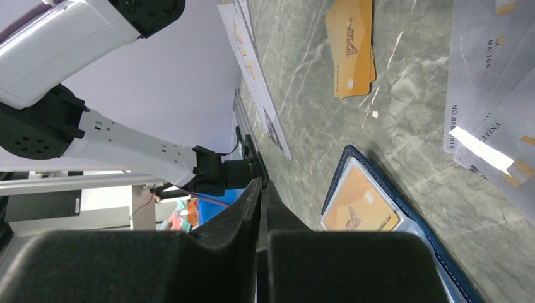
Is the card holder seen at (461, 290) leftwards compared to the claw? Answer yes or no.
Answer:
No
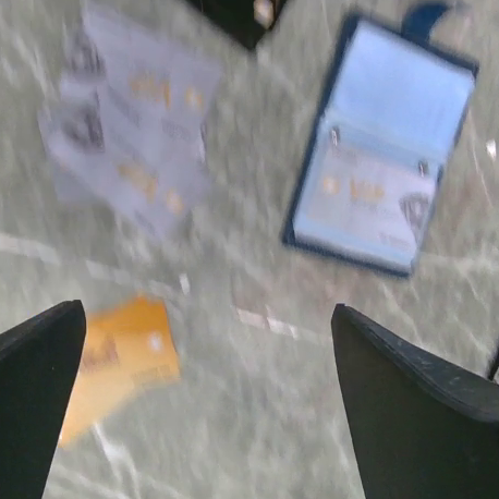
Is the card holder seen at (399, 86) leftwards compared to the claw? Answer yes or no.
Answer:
No
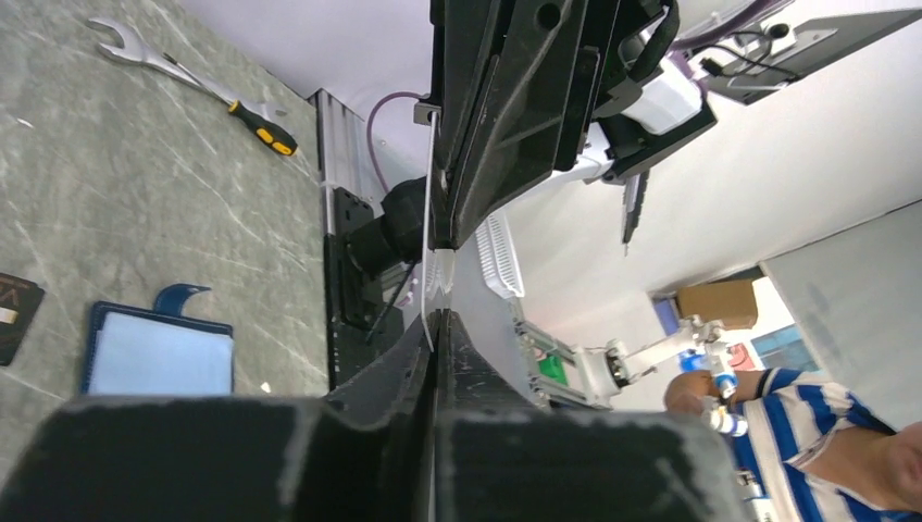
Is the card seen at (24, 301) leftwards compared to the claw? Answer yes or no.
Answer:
Yes
